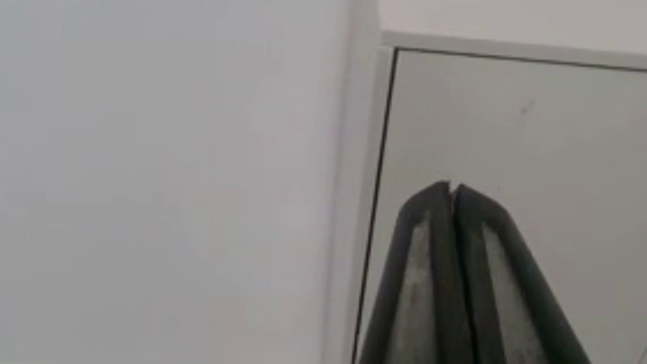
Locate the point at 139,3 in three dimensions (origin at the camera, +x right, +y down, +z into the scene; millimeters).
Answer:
(-164, -159, 710)

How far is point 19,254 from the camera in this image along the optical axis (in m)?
0.90

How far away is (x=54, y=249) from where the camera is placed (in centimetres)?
89.4

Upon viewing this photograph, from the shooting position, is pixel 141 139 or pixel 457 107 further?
pixel 141 139

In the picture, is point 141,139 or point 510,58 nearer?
point 510,58

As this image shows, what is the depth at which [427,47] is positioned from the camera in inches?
16.04

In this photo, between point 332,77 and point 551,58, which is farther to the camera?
point 332,77

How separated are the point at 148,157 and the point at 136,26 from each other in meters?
0.15

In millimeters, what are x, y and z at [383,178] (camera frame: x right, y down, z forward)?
(37, -2, 460)

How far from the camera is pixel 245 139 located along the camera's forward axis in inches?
31.23

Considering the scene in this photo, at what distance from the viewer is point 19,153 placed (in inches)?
31.89

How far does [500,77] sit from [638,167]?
0.393 feet

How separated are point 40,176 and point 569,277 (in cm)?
56.8

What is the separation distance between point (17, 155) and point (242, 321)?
0.33m

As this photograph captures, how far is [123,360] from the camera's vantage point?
39.90 inches

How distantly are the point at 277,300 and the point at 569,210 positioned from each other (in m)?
0.52

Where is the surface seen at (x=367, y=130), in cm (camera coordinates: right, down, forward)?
(2.6, -2.9, 43.7)

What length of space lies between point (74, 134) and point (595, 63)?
55.3 cm

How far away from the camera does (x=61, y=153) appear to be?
31.86 inches

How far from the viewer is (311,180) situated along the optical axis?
0.82 metres

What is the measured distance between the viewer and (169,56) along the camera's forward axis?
0.74 meters
